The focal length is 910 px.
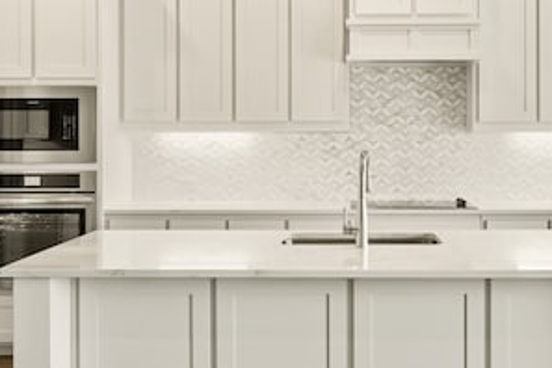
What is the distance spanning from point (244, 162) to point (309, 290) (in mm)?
2954

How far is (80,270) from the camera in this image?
302 centimetres

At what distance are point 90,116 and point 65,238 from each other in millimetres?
745

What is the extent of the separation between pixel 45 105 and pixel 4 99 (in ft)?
0.80

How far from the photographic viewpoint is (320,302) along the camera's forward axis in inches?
127

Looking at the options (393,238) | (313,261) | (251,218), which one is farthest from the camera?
(251,218)

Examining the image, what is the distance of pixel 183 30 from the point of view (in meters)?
5.76

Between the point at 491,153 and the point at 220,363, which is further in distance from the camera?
the point at 491,153

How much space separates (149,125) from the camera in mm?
5797

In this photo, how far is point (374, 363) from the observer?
3208 mm

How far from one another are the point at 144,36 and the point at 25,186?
1172mm

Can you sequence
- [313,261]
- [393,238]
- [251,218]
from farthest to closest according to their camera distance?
1. [251,218]
2. [393,238]
3. [313,261]

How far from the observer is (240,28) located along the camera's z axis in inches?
225

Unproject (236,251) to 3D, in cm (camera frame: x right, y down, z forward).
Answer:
(-14, 25, 340)

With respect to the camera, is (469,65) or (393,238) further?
(469,65)

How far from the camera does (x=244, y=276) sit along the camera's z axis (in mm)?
3024

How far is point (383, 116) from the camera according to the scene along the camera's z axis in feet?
19.6

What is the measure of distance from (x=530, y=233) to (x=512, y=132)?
1.96m

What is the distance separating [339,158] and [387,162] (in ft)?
1.06

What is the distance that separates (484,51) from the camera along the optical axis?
561 cm

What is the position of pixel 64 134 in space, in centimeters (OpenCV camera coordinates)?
(-126, -30, 555)

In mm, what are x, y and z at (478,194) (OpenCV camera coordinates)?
(1347, 69, 5977)

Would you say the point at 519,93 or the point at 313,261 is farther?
the point at 519,93
